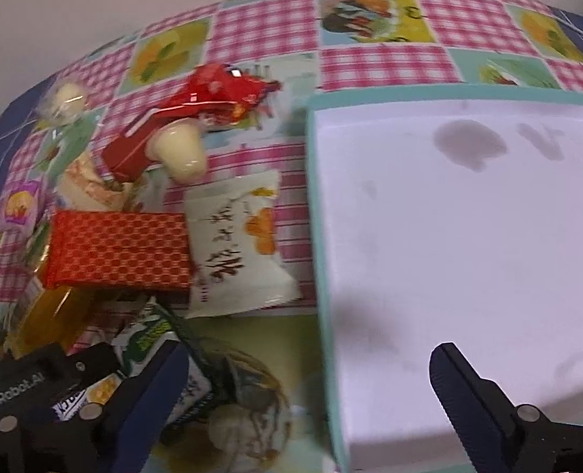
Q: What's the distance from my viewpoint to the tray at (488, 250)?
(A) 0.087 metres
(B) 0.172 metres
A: B
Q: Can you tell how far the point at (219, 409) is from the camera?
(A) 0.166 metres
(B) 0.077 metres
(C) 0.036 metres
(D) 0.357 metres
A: A
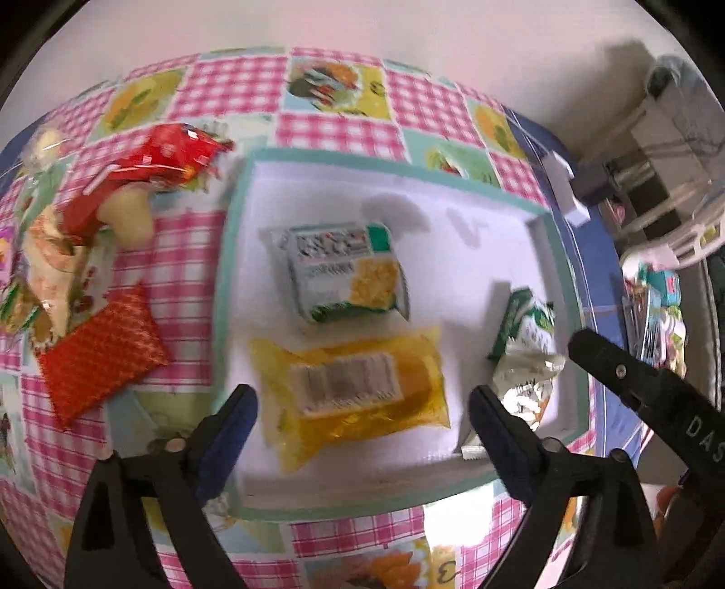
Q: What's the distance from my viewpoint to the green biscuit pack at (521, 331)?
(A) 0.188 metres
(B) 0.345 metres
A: A
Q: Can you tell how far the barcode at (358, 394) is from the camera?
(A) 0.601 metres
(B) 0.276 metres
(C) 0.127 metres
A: C
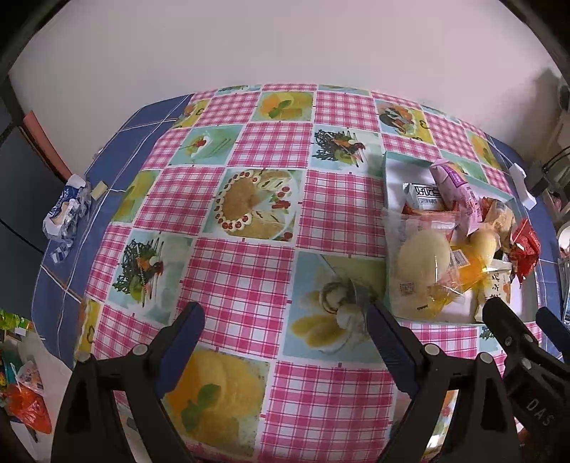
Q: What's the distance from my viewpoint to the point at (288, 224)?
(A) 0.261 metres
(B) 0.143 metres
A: A
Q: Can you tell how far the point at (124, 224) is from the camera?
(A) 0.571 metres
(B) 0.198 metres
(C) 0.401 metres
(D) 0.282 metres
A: D
